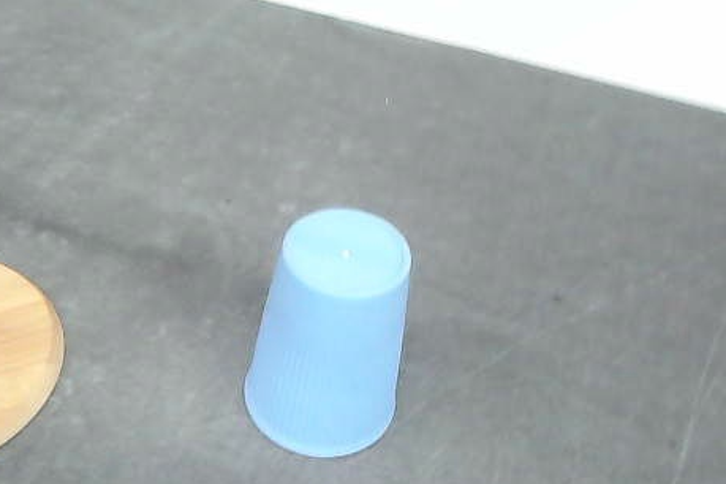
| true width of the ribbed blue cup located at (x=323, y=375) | 0.07 m |
